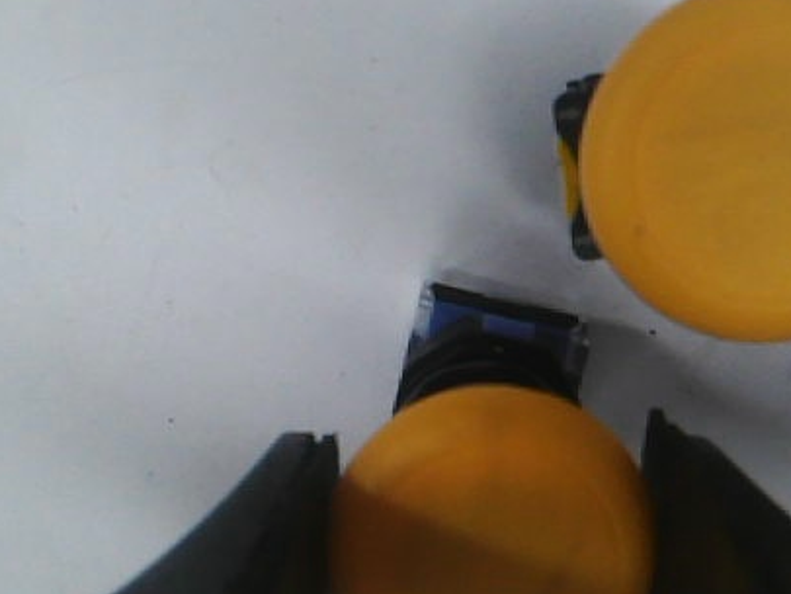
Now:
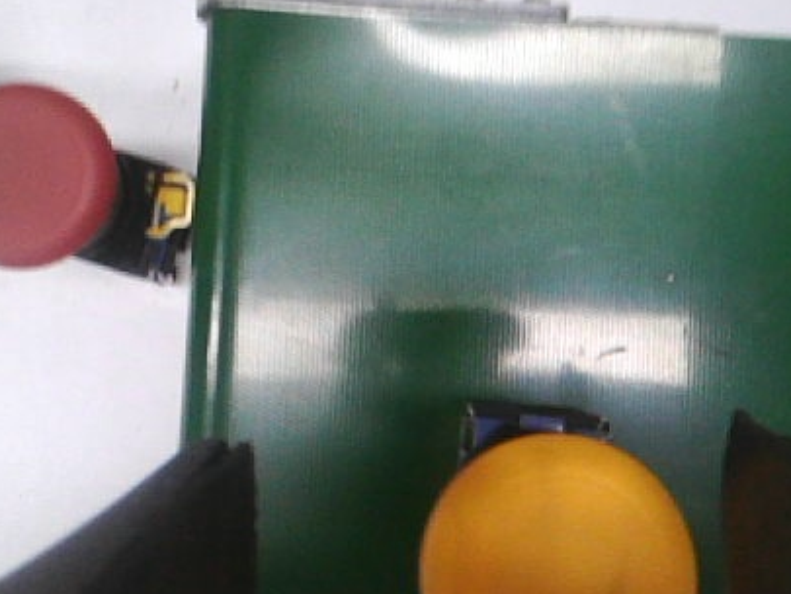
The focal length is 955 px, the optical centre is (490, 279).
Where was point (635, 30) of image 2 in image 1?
out of view
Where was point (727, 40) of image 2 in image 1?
out of view
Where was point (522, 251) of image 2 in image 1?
out of view
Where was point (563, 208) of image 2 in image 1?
out of view
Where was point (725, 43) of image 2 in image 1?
out of view
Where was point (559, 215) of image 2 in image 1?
out of view
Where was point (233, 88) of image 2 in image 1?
out of view
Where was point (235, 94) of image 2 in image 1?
out of view
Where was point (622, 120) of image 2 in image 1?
out of view
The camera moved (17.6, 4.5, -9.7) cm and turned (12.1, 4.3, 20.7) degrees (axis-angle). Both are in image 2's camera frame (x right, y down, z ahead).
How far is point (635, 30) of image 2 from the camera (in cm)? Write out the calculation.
In image 1: out of view, so can't triangulate
Depth by eye ≈ 21.0 cm
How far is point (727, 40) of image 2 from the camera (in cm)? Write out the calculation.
In image 1: out of view, so can't triangulate
Depth by eye ≈ 21.0 cm
